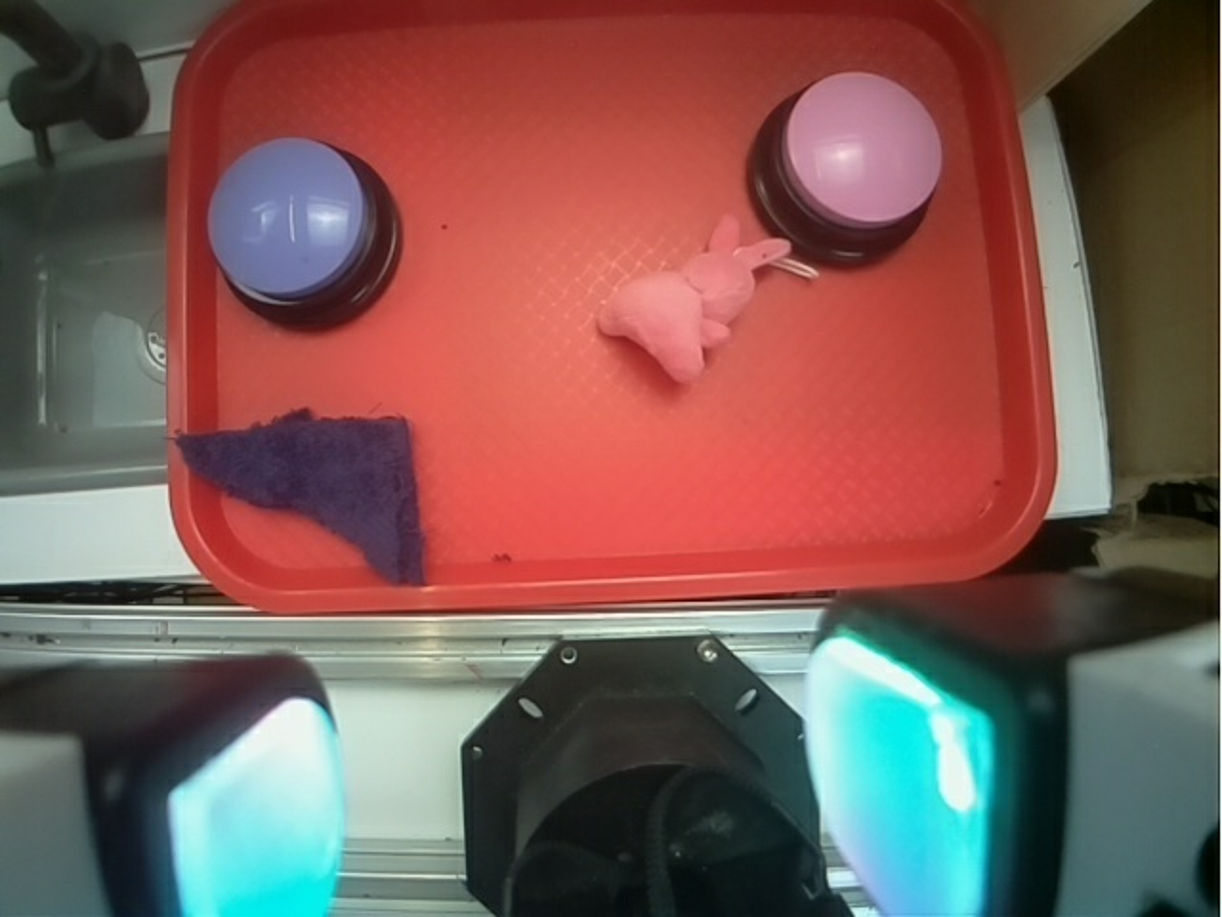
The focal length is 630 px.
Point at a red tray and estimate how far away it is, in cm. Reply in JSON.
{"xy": [993, 289], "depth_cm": 29.5}
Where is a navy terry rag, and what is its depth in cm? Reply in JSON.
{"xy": [325, 478], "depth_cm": 27.7}
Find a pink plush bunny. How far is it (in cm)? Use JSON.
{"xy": [678, 310], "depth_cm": 25.9}
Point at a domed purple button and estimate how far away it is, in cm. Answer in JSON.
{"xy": [293, 218], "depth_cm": 25.9}
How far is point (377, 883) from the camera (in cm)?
27.4
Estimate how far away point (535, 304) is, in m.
0.29
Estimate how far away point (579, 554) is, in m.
0.29
